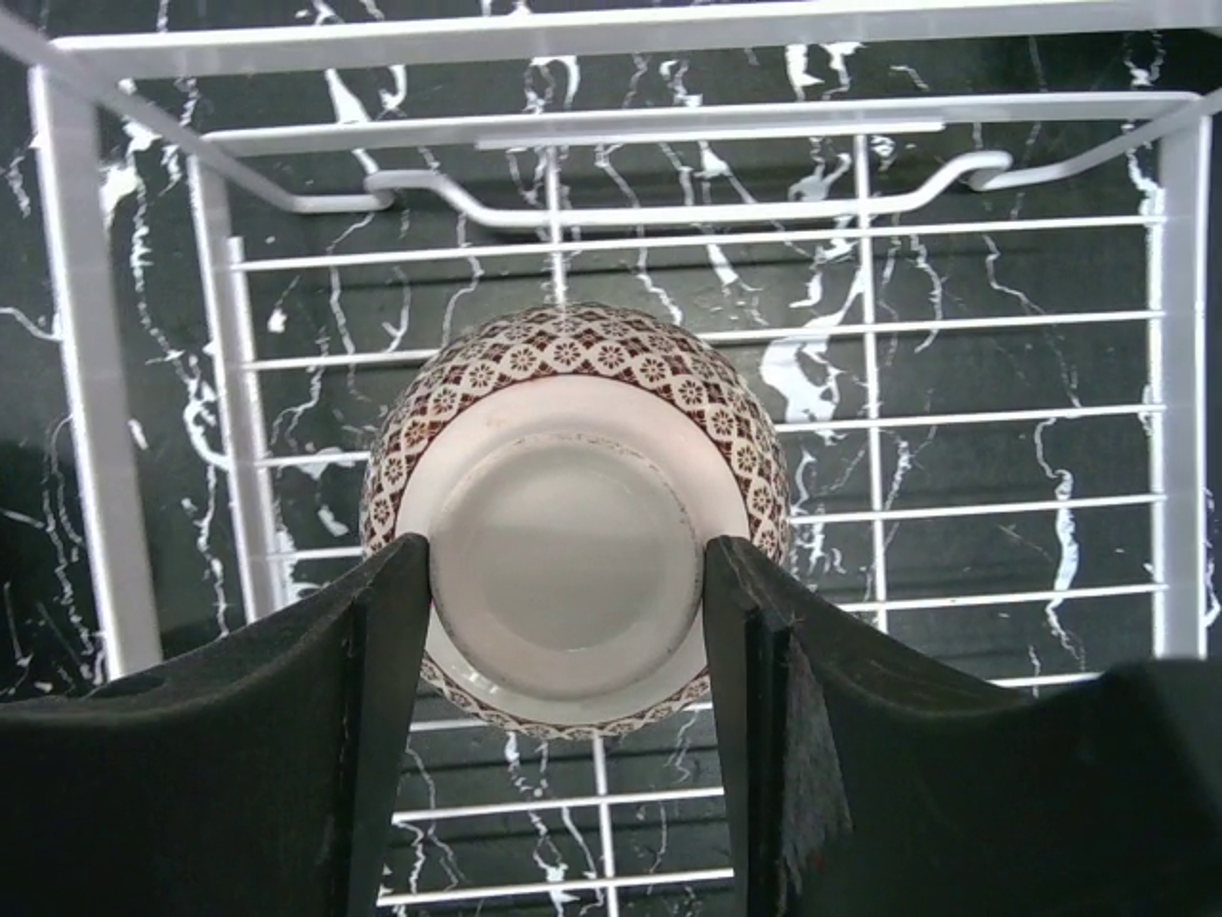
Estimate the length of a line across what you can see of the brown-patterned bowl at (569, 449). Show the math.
Actual size: about 9.7 cm
Opposite edges: (460, 705), (676, 327)
Apparent size = sqrt((676 - 460)^2 + (705 - 327)^2) = 435 px
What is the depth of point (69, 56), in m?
0.13
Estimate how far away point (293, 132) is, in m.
0.18
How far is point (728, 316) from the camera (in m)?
0.25
